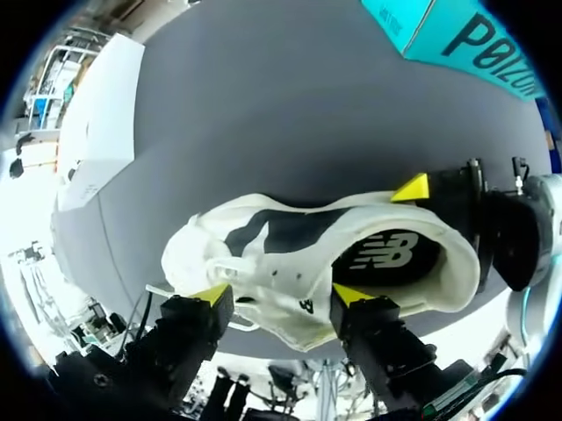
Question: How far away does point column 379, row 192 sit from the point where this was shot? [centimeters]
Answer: 16.2 centimeters or so.

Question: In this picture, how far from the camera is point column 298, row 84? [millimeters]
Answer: It's about 160 millimeters away.

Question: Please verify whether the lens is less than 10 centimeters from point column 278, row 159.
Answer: nope

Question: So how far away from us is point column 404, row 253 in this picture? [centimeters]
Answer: Roughly 12.5 centimeters from the viewpoint.

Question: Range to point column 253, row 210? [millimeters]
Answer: Point column 253, row 210 sits about 161 millimeters away.

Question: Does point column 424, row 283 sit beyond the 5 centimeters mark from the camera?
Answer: yep

